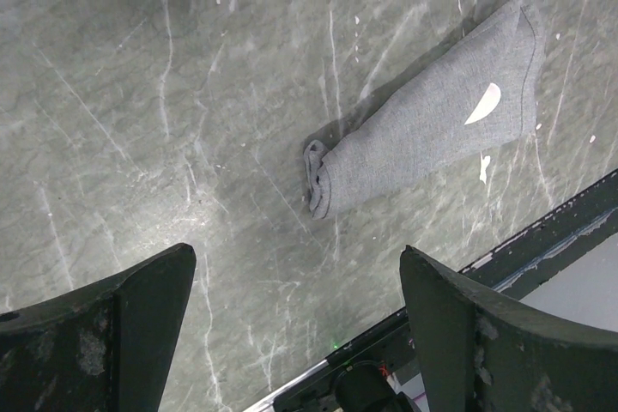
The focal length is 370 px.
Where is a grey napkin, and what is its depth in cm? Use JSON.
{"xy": [416, 136], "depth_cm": 32.5}
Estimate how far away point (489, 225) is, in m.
0.46
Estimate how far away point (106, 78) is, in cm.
25.1
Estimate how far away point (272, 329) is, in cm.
39.2
